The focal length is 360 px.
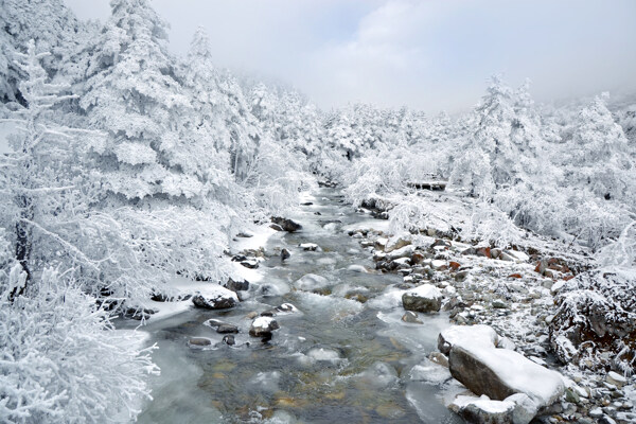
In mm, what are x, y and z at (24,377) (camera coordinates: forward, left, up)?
(4012, 3294, -1865)

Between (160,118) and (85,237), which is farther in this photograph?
(160,118)

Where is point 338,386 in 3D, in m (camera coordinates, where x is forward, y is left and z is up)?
(8.16, -0.47, -3.98)

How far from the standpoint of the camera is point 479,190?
28.5 meters

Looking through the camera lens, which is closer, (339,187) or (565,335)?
(565,335)

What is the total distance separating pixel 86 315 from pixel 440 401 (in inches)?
269

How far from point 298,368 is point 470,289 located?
7.17 metres

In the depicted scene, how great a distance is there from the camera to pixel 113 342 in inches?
197

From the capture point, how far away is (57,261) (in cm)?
689

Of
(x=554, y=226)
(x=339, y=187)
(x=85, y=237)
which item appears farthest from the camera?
(x=339, y=187)

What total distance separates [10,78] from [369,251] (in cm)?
2968

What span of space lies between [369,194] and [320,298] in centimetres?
1905

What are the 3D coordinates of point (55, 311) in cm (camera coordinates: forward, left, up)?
(456, 335, -127)

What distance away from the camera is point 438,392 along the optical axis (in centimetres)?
782

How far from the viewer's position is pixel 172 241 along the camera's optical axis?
1050 cm

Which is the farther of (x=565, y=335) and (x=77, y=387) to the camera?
(x=565, y=335)

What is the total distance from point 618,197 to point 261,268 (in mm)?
24435

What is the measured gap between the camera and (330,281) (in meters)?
15.1

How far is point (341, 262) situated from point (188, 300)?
315 inches

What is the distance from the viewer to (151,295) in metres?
11.6

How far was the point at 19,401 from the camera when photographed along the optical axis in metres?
3.51

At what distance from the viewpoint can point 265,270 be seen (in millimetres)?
16062

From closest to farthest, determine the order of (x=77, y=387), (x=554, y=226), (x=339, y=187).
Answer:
(x=77, y=387)
(x=554, y=226)
(x=339, y=187)
